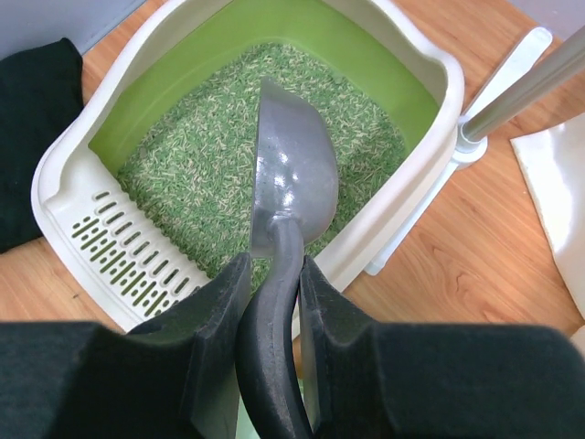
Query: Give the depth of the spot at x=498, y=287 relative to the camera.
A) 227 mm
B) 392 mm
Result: B
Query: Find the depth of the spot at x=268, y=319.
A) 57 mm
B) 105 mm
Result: B
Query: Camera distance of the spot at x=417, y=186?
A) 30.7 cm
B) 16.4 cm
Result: A
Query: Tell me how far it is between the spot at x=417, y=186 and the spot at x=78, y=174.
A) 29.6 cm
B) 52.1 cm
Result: A
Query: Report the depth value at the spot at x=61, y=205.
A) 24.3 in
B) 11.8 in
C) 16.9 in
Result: B
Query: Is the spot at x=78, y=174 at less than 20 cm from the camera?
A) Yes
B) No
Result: B
